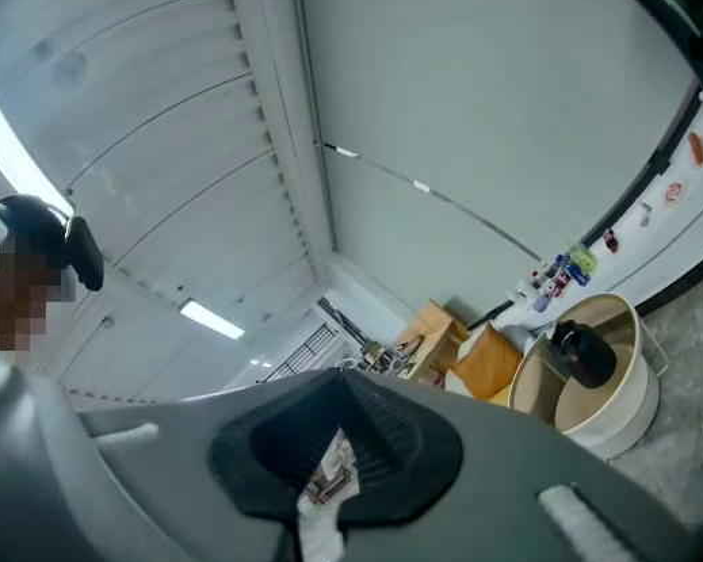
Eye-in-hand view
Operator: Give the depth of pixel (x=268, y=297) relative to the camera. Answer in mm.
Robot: 3191 mm
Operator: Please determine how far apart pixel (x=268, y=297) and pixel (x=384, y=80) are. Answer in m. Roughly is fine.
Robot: 3.14 m
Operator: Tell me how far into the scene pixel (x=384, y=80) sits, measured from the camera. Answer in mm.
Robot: 888 mm
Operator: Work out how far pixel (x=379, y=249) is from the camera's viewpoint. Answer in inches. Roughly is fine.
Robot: 92 in
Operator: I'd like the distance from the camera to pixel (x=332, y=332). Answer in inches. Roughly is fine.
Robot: 217 in
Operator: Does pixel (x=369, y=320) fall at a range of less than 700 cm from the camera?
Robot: yes
